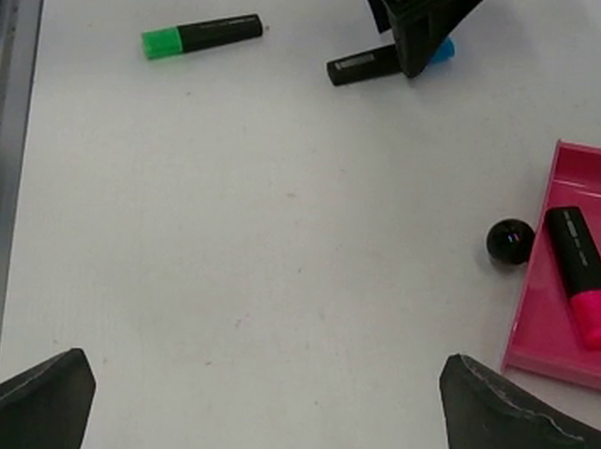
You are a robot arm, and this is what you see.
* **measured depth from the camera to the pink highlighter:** 40.4 cm.
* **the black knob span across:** 2.7 cm.
